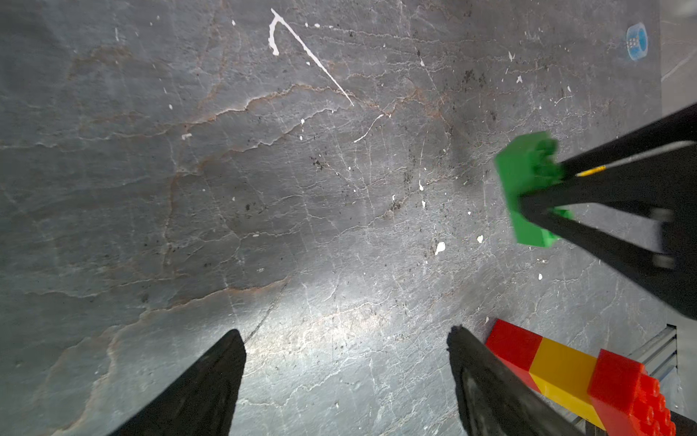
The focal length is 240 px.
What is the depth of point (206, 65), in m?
0.127
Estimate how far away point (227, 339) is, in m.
0.086
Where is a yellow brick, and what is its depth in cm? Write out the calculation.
Pixel: (562, 367)
Opposite edges: (561, 405), (589, 355)
Size in the image = √((589 − 561)² + (405 − 355)²) = 57 px
Actual size ≈ 4.2 cm
Distance from the camera = focal length × actual size / size in the image = 240 × 4.2 / 57 = 17.7 cm
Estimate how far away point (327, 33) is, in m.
0.158
